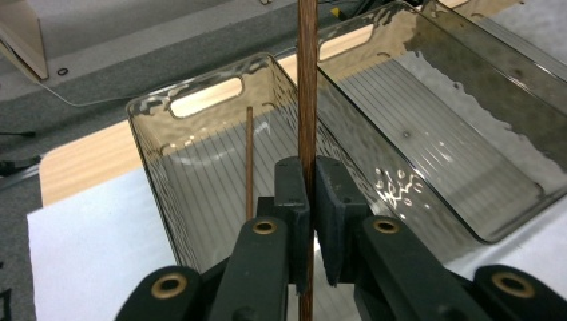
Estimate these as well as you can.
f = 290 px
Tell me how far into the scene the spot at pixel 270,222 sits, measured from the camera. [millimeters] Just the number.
69

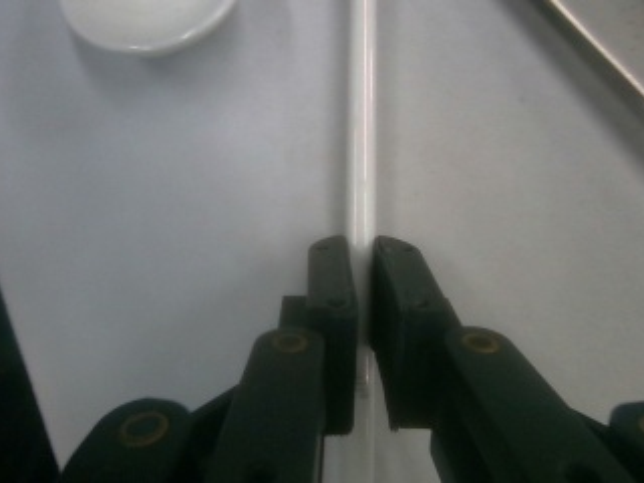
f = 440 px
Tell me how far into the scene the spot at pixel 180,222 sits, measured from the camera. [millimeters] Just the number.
112

